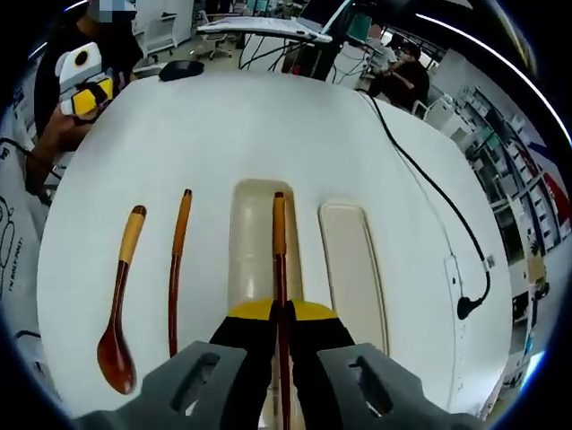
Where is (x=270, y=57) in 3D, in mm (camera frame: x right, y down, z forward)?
(-133, -1384, 1226)

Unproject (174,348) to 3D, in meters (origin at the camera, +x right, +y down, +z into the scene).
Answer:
(-0.084, 0.101, 0.097)

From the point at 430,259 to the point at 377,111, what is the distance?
34.9cm

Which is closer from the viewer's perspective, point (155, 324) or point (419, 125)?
point (155, 324)

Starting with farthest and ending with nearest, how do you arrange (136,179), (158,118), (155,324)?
(158,118) → (136,179) → (155,324)

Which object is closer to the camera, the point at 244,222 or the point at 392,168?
the point at 244,222

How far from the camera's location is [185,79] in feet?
0.879

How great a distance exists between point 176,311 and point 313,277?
11.6 cm

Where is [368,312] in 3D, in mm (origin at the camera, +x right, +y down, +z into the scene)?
(77, 91, 147)

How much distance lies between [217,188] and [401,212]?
225 millimetres

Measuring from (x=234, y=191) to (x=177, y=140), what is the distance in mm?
107

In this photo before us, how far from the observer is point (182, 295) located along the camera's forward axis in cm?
12.1

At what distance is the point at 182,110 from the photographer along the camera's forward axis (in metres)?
0.218

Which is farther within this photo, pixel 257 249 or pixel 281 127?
pixel 281 127

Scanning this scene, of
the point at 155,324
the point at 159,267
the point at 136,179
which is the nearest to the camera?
the point at 155,324

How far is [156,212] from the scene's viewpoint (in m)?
0.146

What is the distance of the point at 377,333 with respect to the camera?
0.452 ft

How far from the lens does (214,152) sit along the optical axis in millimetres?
192

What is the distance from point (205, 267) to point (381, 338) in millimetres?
174

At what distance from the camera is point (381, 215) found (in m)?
0.205

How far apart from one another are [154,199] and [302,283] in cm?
15.7

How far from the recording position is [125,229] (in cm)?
12.3

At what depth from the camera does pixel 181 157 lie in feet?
0.589
